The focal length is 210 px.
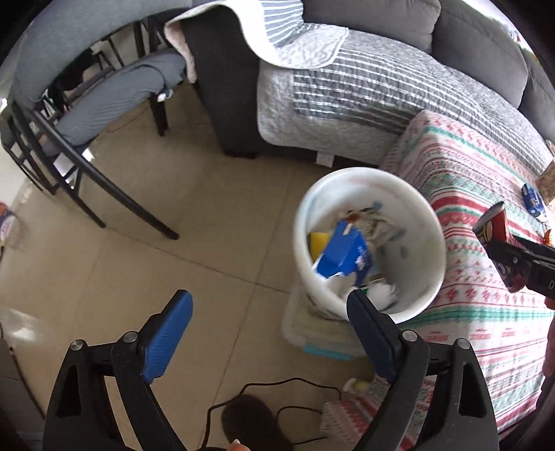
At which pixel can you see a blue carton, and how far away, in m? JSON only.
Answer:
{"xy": [343, 253], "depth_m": 0.206}

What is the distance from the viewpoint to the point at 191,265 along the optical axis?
1.750 feet

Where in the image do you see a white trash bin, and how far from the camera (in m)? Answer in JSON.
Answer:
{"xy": [426, 215], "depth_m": 0.215}

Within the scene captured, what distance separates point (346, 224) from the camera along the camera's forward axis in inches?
8.73

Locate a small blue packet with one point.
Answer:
(532, 199)

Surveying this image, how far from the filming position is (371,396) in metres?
0.260

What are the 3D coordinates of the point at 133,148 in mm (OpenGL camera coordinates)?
(-663, 409, -805)

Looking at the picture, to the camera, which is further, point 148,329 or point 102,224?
point 102,224

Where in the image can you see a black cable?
(258, 384)

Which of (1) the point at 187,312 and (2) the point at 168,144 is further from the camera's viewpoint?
(2) the point at 168,144

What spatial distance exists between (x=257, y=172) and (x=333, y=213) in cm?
41.5

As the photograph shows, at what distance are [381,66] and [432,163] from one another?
0.792 feet

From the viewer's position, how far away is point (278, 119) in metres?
0.462

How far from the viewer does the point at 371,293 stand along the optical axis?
24.9 centimetres

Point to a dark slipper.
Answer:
(250, 423)

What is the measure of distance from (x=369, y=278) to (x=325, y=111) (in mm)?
359

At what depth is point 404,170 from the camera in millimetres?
344

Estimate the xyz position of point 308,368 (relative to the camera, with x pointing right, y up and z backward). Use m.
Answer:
(0.081, -0.301, -0.403)

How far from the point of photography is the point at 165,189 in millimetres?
660

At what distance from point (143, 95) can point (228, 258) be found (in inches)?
17.13

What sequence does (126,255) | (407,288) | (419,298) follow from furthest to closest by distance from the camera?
(126,255) → (407,288) → (419,298)

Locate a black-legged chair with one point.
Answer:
(103, 103)

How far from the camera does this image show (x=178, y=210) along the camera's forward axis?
2.023 feet
